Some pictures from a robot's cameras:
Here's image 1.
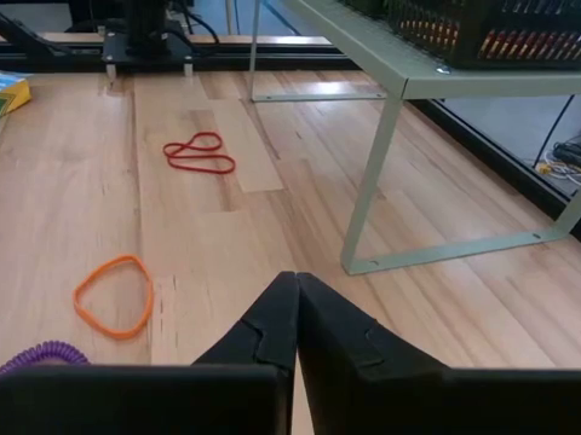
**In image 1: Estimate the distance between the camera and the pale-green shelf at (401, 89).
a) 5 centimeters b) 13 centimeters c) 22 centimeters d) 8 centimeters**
c)

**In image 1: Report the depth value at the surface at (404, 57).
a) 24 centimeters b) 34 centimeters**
a)

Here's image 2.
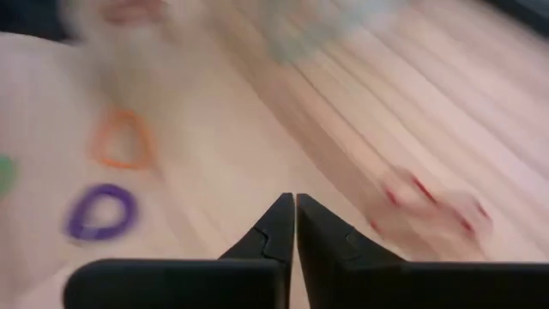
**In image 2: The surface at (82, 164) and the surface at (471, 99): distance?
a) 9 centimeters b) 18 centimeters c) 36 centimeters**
c)

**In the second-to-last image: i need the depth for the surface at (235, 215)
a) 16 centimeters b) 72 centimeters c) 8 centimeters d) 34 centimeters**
d)

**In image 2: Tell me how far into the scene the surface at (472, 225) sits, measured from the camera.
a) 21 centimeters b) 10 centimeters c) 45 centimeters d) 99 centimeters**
a)

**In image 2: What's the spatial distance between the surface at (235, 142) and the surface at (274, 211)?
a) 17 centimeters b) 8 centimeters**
a)

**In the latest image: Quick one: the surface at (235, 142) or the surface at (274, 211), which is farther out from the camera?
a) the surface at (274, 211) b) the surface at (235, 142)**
b)

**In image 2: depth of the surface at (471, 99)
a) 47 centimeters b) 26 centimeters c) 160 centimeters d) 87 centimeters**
b)

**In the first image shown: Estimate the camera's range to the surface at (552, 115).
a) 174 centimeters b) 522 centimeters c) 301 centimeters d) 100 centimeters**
c)

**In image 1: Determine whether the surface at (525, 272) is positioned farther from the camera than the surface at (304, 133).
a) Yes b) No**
b)

